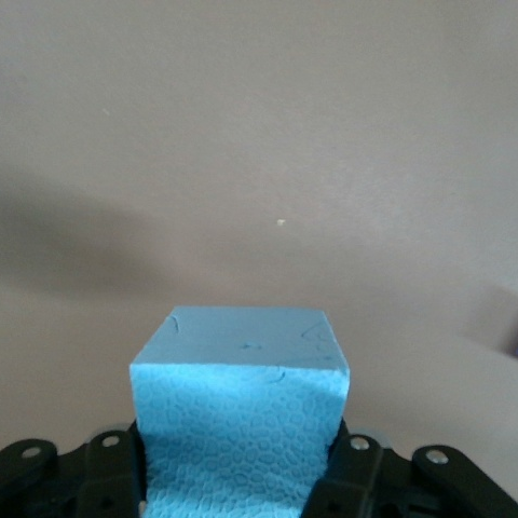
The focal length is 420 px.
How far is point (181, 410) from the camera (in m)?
0.115
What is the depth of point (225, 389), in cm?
11.4
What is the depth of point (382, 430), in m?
0.430
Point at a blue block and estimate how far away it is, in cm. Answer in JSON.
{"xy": [241, 387], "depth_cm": 11.4}
